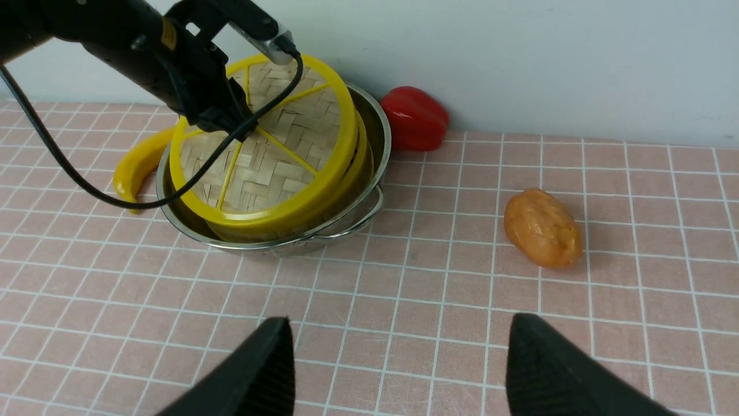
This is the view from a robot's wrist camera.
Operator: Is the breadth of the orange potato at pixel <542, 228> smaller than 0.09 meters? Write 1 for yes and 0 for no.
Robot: 1
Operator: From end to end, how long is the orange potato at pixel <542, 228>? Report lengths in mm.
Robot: Measured along its longest side, the orange potato at pixel <542, 228> is about 93 millimeters.
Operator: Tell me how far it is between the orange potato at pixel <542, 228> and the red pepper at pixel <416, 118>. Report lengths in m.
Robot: The distance from the orange potato at pixel <542, 228> to the red pepper at pixel <416, 118> is 0.215 meters.
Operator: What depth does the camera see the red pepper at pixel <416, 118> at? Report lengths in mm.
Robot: The red pepper at pixel <416, 118> is at a depth of 643 millimeters.
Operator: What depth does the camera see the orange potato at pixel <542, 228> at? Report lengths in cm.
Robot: The z-distance from the camera to the orange potato at pixel <542, 228> is 52.0 centimeters.
